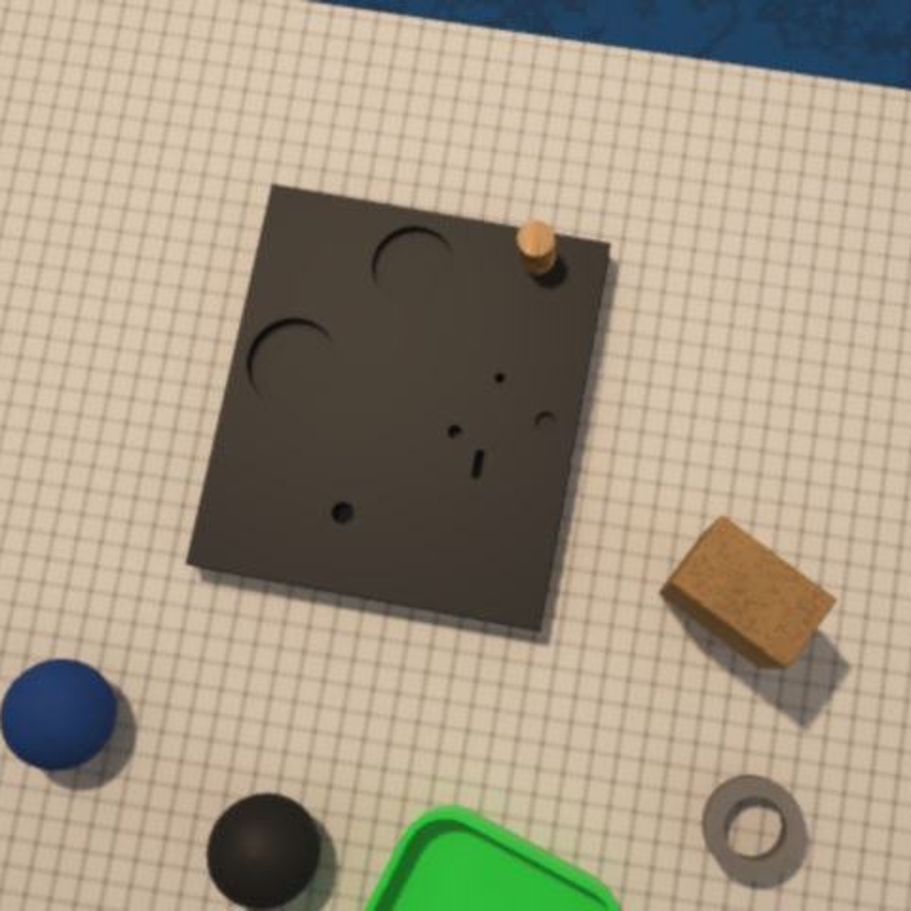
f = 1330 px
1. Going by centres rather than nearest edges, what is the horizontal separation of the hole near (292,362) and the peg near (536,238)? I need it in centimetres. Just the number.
14.4
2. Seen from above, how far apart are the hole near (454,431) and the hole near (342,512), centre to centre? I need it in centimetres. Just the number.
7.3
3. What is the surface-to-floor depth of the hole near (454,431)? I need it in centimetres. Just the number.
1.1
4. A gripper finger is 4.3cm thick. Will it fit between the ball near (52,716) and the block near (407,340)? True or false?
True
